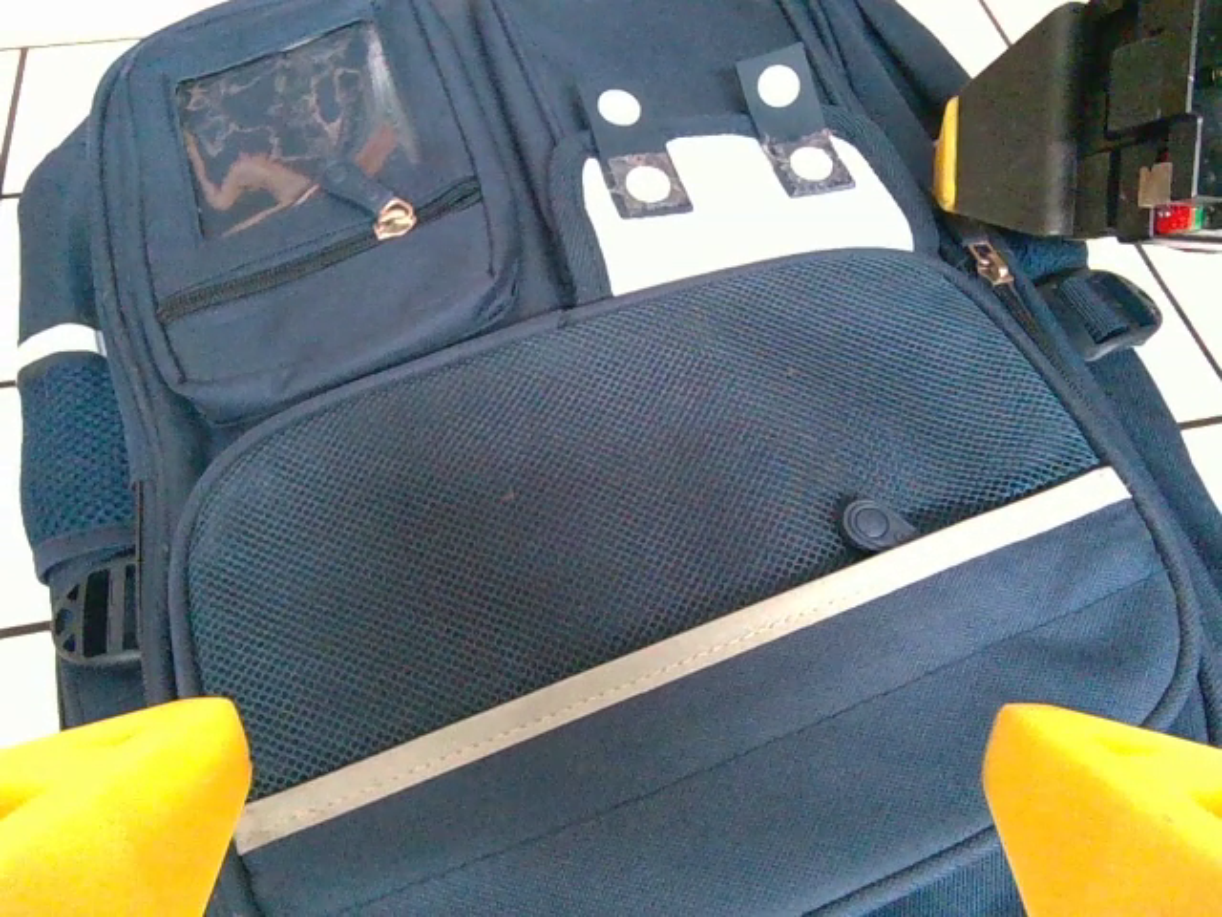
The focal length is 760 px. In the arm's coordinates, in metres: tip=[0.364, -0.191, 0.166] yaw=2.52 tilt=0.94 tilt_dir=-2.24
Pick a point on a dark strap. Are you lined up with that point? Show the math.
Dark strap: at (1104, 314)
Going straight down, the gripper lands at: (593, 785)
Gap right in the image ≈ 0.167 m
Gap up in the image ≈ 0.143 m
Image right, in the arm's axes = (cos(yaw), sin(yaw)) = (cos(2.52), sin(2.52)) = (-0.813, 0.582)
Image up, in the arm's axes = (-sin(yaw), cos(yaw)) = (-0.582, -0.813)
Move = gap right × image right + gap up × image up = 0.167 × (-0.813, 0.582) + 0.143 × (-0.582, -0.813) = (-0.219, -0.019) m
New position = tip + move = (0.364, -0.191) + (-0.219, -0.019) = (0.145, -0.210) m
Distance to move = √((-0.219)² + (-0.019)²) = 0.220 m
Lined up (within 0.02 m)? 0.220 ≥ 0.02, so no
